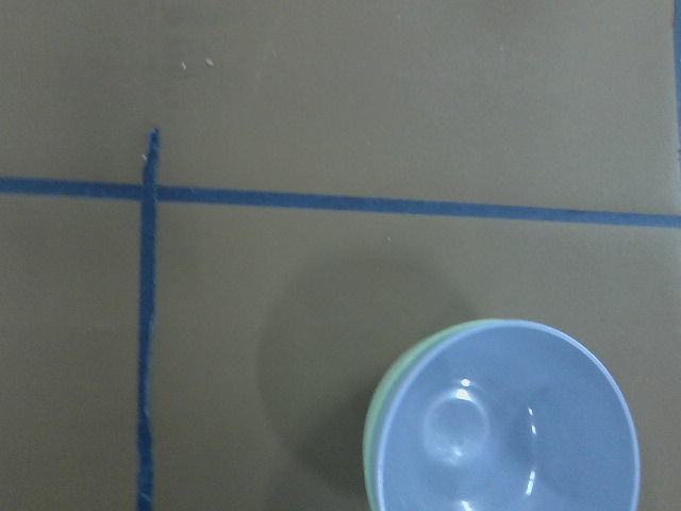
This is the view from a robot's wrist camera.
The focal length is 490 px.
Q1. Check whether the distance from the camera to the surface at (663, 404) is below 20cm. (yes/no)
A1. No.

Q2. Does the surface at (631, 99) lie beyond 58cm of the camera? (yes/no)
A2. No.

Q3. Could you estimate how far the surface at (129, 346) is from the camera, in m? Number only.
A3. 0.296

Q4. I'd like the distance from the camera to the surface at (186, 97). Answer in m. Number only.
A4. 0.313

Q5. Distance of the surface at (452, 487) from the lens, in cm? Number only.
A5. 30.7

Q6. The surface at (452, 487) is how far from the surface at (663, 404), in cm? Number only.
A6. 18.0

